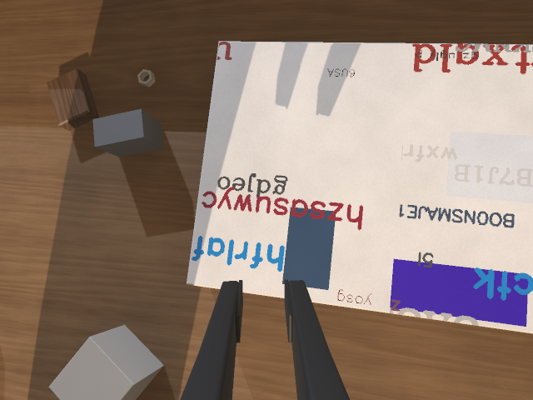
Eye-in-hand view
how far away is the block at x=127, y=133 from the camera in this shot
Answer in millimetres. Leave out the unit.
235
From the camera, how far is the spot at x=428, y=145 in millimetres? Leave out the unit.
195
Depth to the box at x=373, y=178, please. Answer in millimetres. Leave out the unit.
198
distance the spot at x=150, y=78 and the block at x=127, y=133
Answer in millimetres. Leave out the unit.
49
